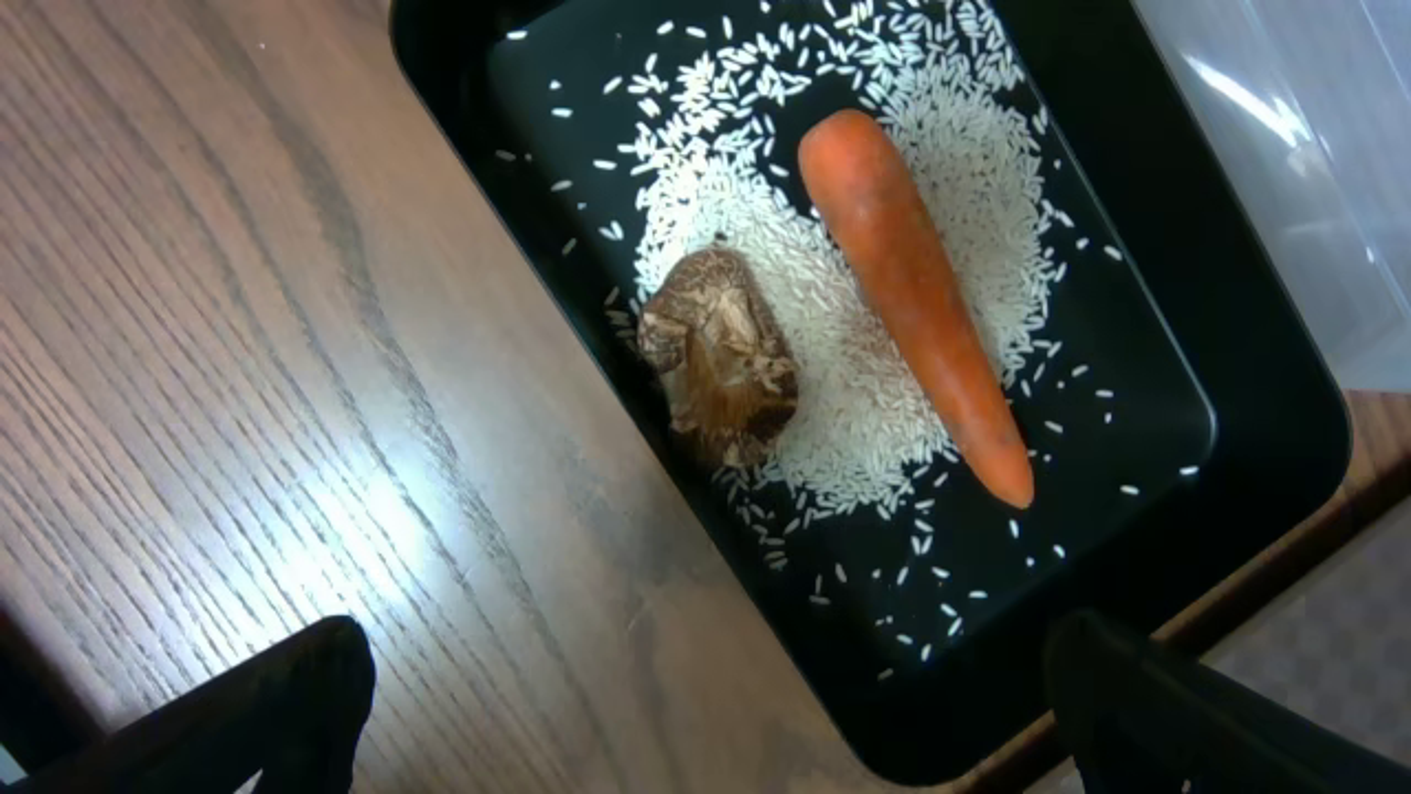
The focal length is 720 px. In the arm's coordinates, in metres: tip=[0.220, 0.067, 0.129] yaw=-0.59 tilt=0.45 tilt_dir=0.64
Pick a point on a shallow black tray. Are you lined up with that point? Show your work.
Shallow black tray: at (1226, 406)
Going straight down, the gripper lands at: (640, 485)
Gap right in the picture: about 0.207 m
Gap up in the picture: about 0.027 m
Picture right, in the arm's axes = (cos(yaw), sin(yaw)) = (cos(-0.59), sin(-0.59)) = (0.831, -0.556)
Picture up, in the arm's axes = (-sin(yaw), cos(yaw)) = (0.556, 0.831)
Move = gap right * picture right + gap up * picture up = 0.207 * (0.831, -0.556) + 0.027 * (0.556, 0.831) = (0.187, -0.093) m
New position = tip + move = (0.220, 0.067) + (0.187, -0.093) = (0.407, -0.026) m
Length of the move = sqrt(0.187^2 + (-0.093)^2) = 0.209 m
Lined up (within 0.02 m)? 0.209 >= 0.02, so no
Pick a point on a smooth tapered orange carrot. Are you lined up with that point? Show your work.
Smooth tapered orange carrot: at (860, 184)
Going straight down, the gripper lands at: (640, 485)
Gap right in the picture: about 0.062 m
Gap up in the picture: about 0.092 m
Picture right, in the arm's axes = (cos(yaw), sin(yaw)) = (cos(-0.59), sin(-0.59)) = (0.831, -0.556)
Picture up, in the arm's axes = (-sin(yaw), cos(yaw)) = (0.556, 0.831)
Move = gap right * picture right + gap up * picture up = 0.062 * (0.831, -0.556) + 0.092 * (0.556, 0.831) = (0.103, 0.042) m
New position = tip + move = (0.220, 0.067) + (0.103, 0.042) = (0.323, 0.109) m
Length of the move = sqrt(0.103^2 + 0.042^2) = 0.111 m
Lined up (within 0.02 m)? 0.111 >= 0.02, so no
